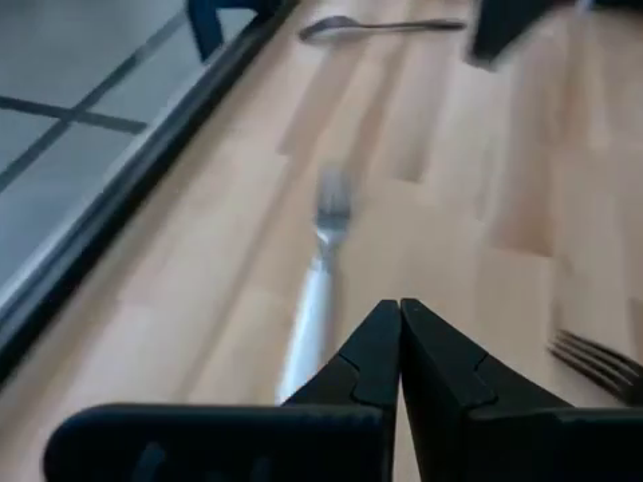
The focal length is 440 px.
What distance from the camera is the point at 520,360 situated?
221 mm

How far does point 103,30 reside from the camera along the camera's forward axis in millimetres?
2352

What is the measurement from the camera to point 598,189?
0.291m

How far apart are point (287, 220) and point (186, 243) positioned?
6.6 cm

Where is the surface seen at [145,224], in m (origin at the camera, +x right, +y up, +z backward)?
(-0.117, 0.011, -0.303)

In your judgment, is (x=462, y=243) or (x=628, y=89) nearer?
(x=462, y=243)

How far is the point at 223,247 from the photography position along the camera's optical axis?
0.286 meters

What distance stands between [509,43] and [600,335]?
0.539 feet

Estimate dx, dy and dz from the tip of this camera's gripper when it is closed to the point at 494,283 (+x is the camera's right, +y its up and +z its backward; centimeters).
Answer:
(8.4, -0.5, -14.4)

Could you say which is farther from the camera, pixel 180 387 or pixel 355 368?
pixel 180 387

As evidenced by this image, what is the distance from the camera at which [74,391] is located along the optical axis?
9.19 inches

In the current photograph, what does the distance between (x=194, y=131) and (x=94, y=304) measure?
15.9 centimetres

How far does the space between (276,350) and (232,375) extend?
26 mm

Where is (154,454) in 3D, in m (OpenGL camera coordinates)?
(-0.013, -0.017, -0.036)

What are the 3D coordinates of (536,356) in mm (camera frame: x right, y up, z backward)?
(115, -62, -222)

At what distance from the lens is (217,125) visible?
1.203 ft

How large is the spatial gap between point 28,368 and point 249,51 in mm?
315

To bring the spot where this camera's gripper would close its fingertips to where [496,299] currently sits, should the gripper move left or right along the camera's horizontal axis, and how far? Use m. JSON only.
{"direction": "right", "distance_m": 0.082}

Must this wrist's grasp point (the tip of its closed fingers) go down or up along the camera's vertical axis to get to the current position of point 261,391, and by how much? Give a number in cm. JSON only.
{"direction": "down", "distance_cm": 5.7}

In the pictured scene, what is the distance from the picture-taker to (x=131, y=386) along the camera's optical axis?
23.3cm

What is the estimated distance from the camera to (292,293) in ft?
0.852

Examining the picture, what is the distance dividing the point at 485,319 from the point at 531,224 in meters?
0.083

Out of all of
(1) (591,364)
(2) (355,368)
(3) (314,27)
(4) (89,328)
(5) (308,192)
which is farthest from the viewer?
(3) (314,27)

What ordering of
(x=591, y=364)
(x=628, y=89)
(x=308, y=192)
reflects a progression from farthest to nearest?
(x=628, y=89) → (x=308, y=192) → (x=591, y=364)

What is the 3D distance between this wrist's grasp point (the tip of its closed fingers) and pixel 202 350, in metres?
0.164

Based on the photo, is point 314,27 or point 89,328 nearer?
point 89,328

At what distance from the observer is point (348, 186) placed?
1.024 ft
